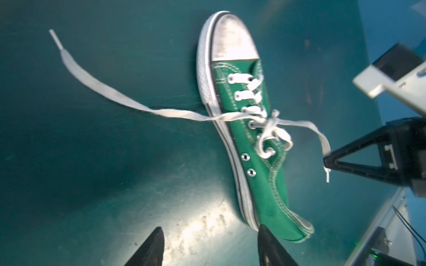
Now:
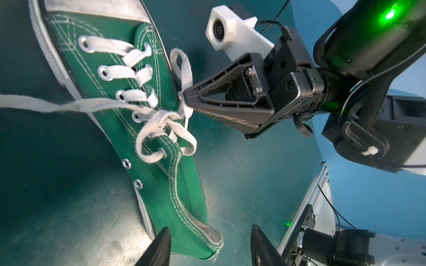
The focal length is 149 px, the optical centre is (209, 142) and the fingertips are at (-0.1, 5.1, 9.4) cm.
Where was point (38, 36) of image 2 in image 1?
[201, 75]
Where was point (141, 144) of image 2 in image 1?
[262, 142]
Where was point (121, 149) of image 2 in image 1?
[244, 146]
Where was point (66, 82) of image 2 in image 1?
[211, 102]
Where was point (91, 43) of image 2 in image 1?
[234, 78]
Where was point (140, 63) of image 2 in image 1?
[257, 88]
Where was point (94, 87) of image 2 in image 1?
[231, 104]
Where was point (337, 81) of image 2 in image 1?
out of view
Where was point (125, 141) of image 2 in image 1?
[247, 141]
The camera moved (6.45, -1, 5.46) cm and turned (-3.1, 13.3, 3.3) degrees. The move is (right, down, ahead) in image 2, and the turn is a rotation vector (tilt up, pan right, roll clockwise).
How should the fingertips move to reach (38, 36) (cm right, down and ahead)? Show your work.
Match in image 1: (201, 75)
Lens distortion: small
With the camera's turn undone = (201, 75) rotated by (3.1, -13.3, -3.3) degrees = (160, 63)
Parallax in x = 160 - 38 = 122 px
Pixels from centre = 160 - 209 = -49 px
Depth = (focal length * move right - pixels from centre * move ahead) / parallax = (149 * 6.45 - (-49) * 5.46) / 122 = (961.05 - (-267.54)) / 122 = 1228.59 / 122 = 10.1 cm
Right of the camera ~ -11.6 cm
Down from the camera ~ -6.8 cm
From the fingertips = (right, down, depth) - fingertips = (-11.6, -6.8, 10.1) - (-0.1, 5.1, 9.4) = (-11.5, -11.9, 0.7) cm
Between the fingers? no
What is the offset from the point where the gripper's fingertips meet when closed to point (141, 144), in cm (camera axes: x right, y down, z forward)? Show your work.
Match in image 1: (262, 142)
Lens distortion: small
With the camera's turn undone = (262, 142) rotated by (3.1, -13.3, -3.3) degrees = (225, 132)
Parallax in x = 225 - 141 = 84 px
Pixels from centre = 225 - 209 = 16 px
Depth = (focal length * move right - pixels from centre * move ahead) / parallax = (149 * 6.45 - 16 * 5.46) / 84 = (961.05 - 87.36) / 84 = 873.69 / 84 = 10.4 cm
Right of the camera = (x - centre x) * depth / focal length = (141 - 209) * 10.4 / 149 = -4.7 cm
Down from the camera = (y - centre y) * depth / focal length = (144 - 142) * 10.4 / 149 = 0.1 cm
From the fingertips = (right, down, depth) - fingertips = (-4.7, 0.1, 10.4) - (-0.1, 5.1, 9.4) = (-4.6, -5.0, 1.0) cm
Between the fingers? no
